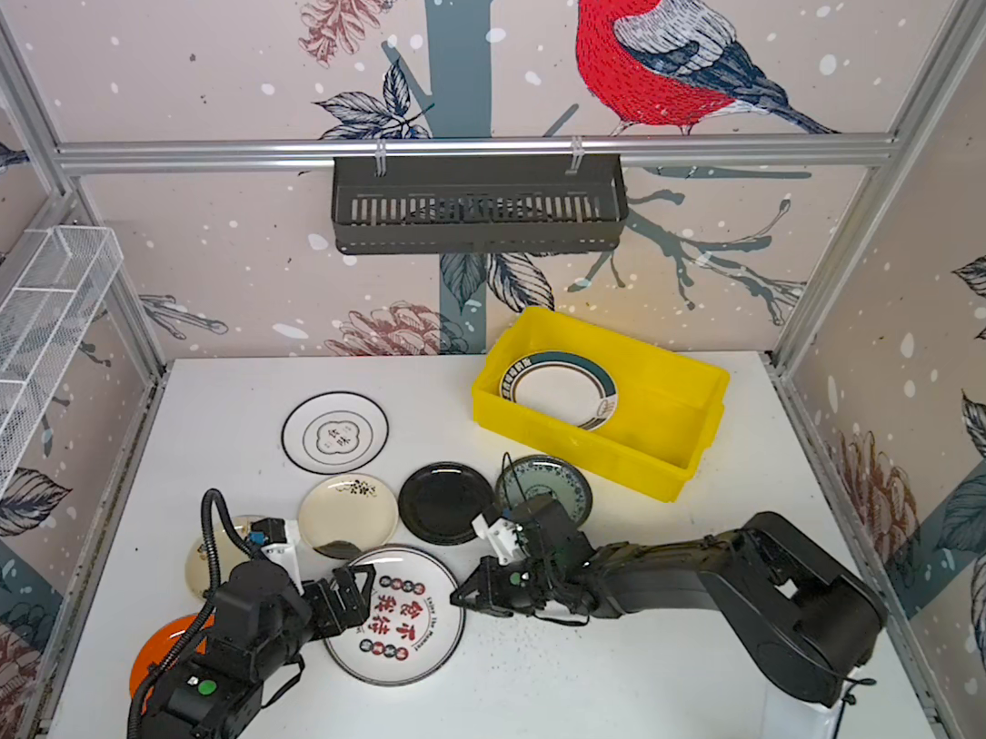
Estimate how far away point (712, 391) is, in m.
1.110
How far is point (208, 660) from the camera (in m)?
0.634
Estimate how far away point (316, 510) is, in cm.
102.8
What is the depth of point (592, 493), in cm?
104.2
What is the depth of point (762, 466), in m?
1.092
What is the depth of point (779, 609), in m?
0.512
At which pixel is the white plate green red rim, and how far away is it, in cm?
(574, 387), 118.1 cm
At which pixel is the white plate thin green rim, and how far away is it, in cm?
(327, 432), 113.9 cm
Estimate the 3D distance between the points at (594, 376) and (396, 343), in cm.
37.7
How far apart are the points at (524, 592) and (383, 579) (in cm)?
22.3
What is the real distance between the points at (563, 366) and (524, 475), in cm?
25.0
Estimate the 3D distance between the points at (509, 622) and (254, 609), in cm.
41.9
